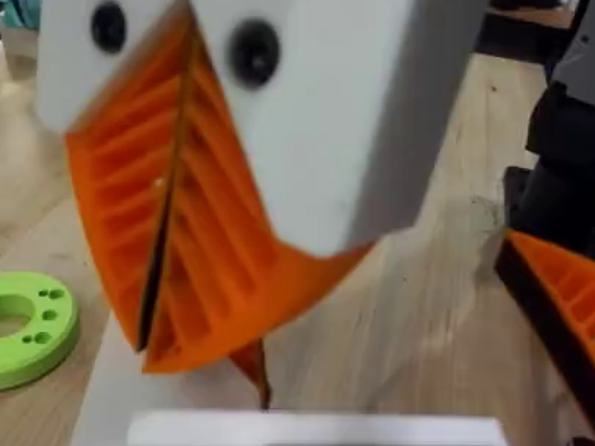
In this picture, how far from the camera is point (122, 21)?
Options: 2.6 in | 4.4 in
4.4 in
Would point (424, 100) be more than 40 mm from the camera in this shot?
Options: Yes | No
Yes
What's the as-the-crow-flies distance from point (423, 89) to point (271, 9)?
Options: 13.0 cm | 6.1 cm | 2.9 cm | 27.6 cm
2.9 cm
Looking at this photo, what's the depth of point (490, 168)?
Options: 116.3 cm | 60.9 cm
60.9 cm
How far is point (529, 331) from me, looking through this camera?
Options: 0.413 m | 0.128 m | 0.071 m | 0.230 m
0.413 m
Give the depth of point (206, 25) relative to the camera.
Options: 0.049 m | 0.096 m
0.096 m
